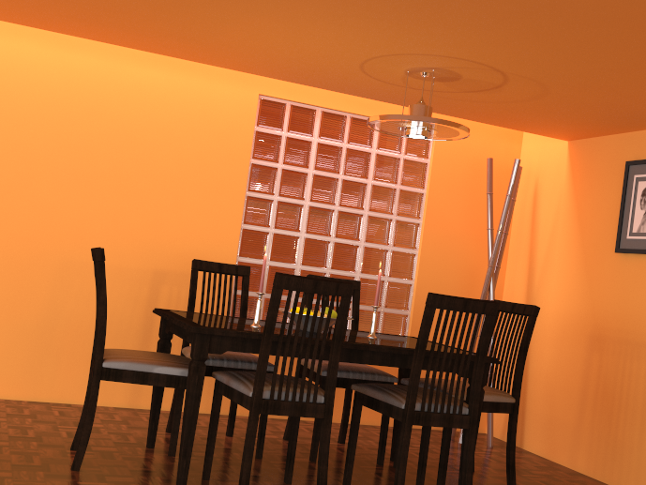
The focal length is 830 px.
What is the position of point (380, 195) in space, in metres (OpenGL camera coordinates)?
(0.32, 0.26, -4.72)

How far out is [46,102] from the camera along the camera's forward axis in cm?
401

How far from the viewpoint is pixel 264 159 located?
175 inches

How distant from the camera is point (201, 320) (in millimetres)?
3159

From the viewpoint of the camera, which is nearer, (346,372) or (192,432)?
(192,432)

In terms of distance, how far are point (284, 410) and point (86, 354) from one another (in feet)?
5.52

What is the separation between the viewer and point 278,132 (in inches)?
177

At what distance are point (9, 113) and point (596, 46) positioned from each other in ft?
8.73

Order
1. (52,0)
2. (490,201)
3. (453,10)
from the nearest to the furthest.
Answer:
(453,10) → (52,0) → (490,201)

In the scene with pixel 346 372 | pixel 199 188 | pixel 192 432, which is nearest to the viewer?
pixel 192 432

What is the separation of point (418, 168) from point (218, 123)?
3.97ft

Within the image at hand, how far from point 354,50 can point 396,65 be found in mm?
237

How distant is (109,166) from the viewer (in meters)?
4.13

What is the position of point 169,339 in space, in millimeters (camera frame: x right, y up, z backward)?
(-640, -402, -3432)

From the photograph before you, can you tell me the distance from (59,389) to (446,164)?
2477 millimetres

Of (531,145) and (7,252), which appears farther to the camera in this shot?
(531,145)

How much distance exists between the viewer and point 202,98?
4.31 metres

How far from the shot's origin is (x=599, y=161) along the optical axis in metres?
4.41

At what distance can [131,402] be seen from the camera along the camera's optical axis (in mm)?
4198

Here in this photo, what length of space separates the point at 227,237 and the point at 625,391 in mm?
2096

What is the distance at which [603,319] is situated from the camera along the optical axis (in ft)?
13.9

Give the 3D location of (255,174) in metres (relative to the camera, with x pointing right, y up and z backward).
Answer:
(-0.36, 0.37, -4.44)

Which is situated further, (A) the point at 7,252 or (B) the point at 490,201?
(B) the point at 490,201
